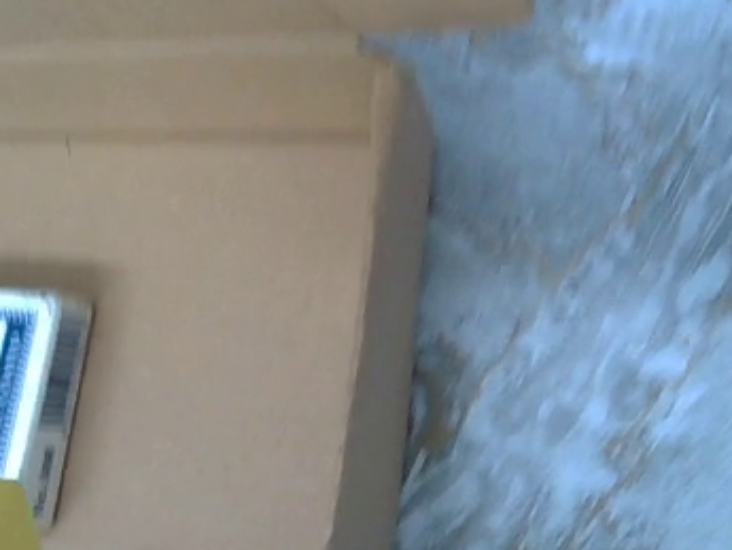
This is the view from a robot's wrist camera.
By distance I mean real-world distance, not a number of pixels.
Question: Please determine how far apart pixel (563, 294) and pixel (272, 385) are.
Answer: around 8.5 cm

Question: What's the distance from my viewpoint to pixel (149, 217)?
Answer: around 26.4 cm

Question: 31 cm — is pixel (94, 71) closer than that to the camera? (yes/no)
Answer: yes

